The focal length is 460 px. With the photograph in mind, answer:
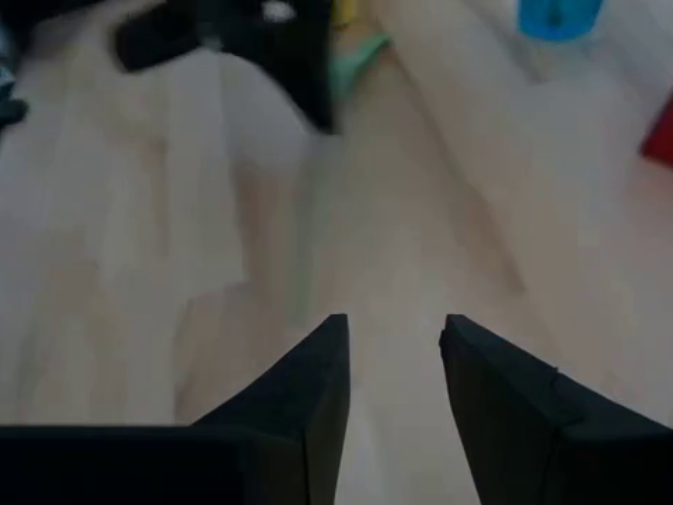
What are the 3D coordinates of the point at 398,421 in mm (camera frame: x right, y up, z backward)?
(28, -75, -199)

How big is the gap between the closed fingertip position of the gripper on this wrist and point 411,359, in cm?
11.1

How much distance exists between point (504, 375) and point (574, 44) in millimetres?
318

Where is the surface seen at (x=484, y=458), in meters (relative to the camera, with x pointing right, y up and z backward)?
(0.027, -0.037, -0.080)

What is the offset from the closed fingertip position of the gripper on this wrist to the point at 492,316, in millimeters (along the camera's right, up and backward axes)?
(60, -12, -107)

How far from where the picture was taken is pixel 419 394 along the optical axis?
0.668ft

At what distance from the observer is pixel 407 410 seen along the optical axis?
0.660 feet

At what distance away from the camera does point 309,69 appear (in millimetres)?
255

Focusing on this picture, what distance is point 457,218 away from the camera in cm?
25.0

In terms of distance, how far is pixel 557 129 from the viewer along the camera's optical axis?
0.270 m

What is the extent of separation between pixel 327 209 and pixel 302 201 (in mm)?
19

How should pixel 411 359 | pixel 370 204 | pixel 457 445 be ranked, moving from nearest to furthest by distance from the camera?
pixel 457 445, pixel 411 359, pixel 370 204

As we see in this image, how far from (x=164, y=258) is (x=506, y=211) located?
7.96 inches

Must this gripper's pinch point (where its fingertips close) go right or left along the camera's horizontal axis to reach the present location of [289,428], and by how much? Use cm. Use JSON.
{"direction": "left", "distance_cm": 2.1}

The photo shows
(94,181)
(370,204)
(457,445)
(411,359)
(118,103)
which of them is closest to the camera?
(457,445)

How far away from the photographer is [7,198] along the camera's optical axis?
346mm

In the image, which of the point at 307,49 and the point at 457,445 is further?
the point at 307,49

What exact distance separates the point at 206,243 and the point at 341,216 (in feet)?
0.274

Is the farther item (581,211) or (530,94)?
(530,94)

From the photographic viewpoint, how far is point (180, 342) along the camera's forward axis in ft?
0.806

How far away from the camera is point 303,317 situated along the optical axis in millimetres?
238

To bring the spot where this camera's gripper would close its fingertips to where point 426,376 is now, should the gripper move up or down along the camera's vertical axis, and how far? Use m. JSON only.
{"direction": "down", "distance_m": 0.038}

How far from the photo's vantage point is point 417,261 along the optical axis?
24.1 centimetres

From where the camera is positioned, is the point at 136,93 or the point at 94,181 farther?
the point at 136,93

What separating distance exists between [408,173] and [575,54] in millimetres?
150

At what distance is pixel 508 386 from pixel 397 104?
27.1 centimetres

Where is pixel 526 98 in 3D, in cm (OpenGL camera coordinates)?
(12.3, 10.0, -28.9)
